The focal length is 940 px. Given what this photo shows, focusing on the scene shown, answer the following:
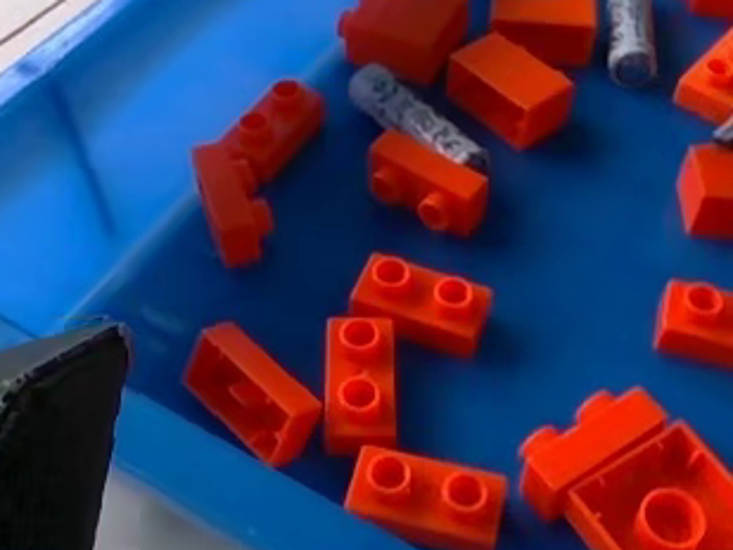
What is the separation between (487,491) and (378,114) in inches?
4.46

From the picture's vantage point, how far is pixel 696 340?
20.5cm

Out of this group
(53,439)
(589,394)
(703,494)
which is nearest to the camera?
(53,439)

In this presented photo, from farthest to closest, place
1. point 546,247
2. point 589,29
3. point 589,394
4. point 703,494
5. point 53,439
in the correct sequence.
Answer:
point 589,29
point 546,247
point 589,394
point 703,494
point 53,439

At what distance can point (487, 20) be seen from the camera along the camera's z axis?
285 millimetres

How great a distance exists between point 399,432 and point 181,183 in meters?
0.086

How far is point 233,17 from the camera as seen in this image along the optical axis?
23.0 centimetres

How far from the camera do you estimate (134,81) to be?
20.8 cm

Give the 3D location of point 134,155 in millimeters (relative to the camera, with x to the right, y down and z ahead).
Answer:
(-54, -28, 216)

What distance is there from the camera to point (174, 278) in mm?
223

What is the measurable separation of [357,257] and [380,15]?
3.10 inches

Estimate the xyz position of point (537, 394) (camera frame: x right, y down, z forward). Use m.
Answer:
(0.037, 0.026, 0.204)

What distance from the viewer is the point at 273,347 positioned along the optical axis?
8.31 inches

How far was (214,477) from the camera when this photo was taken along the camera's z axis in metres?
0.134

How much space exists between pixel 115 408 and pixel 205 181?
135mm

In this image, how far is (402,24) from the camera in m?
0.263

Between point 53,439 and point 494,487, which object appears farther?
point 494,487

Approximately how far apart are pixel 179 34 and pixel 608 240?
114mm

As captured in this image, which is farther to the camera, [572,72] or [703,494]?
[572,72]

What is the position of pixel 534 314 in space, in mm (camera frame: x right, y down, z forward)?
(39, 9, 218)

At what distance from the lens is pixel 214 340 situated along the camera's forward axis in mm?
196

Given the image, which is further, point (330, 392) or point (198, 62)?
point (198, 62)

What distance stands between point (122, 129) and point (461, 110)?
9.6cm
